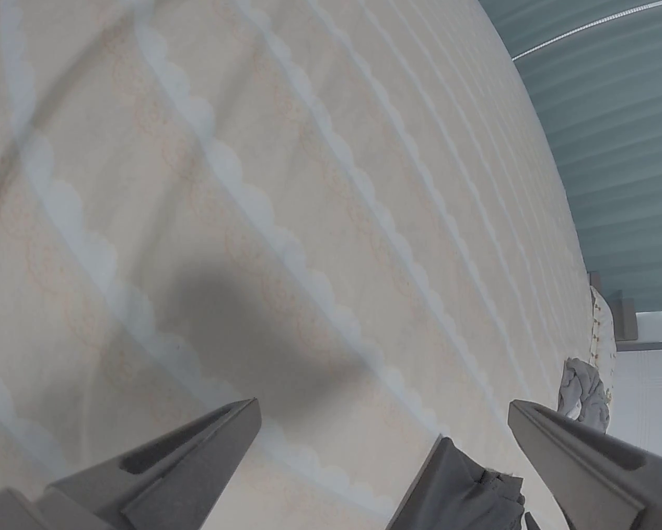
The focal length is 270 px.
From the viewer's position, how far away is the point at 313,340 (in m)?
0.15

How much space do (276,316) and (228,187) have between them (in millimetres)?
70

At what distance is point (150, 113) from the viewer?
114 millimetres

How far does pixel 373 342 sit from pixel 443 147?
215 mm

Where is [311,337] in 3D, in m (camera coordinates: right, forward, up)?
(-0.011, 0.149, -0.040)

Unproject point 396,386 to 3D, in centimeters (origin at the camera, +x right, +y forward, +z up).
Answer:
(4.5, 17.7, -8.6)

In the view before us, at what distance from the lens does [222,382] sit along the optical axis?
118 millimetres

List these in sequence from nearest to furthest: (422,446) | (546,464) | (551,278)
(546,464)
(422,446)
(551,278)

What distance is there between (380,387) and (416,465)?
0.08 m

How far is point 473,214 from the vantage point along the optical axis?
0.27m

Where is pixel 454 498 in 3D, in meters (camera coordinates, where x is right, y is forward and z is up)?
(0.102, 0.177, -0.211)

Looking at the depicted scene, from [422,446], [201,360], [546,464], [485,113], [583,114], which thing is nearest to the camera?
[546,464]

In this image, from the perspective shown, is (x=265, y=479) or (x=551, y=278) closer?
(x=265, y=479)

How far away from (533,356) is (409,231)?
0.33 m

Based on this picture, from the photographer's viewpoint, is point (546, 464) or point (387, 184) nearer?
point (546, 464)

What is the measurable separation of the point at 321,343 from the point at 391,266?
7.6 centimetres

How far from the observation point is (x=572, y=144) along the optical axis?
938 millimetres

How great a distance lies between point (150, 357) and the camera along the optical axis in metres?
0.10

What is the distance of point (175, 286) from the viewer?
11.5cm

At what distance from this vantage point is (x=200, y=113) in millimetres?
126

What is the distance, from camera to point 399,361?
0.599ft

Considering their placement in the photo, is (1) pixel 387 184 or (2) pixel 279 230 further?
(1) pixel 387 184

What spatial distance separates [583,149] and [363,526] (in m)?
1.61
